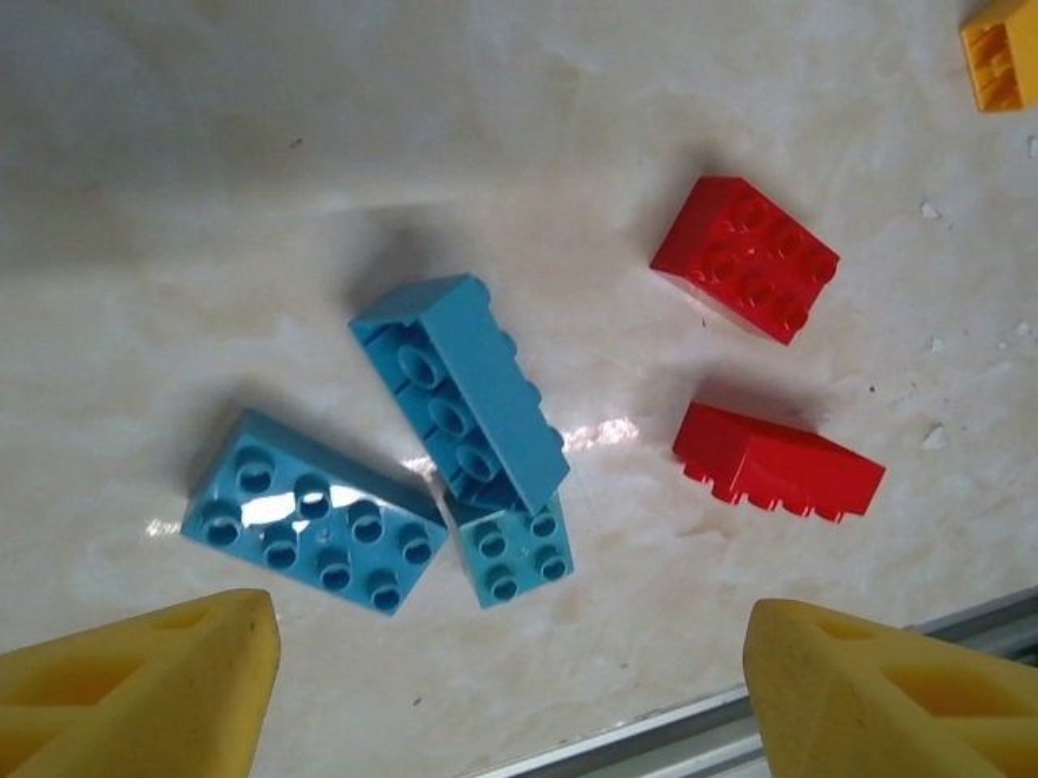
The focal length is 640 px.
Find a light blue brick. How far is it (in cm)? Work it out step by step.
Pixel: (516, 550)
Endpoints: (463, 554), (563, 521)
Size in the image = √((563 − 463)² + (554 − 521)²) = 105 px
Actual size ≈ 3.1 cm
Distance = focal length × actual size ÷ size in the image = 640 × 3.1 ÷ 105 = 18.9 cm
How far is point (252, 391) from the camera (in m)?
0.17
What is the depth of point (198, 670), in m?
0.07
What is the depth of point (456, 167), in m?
0.17
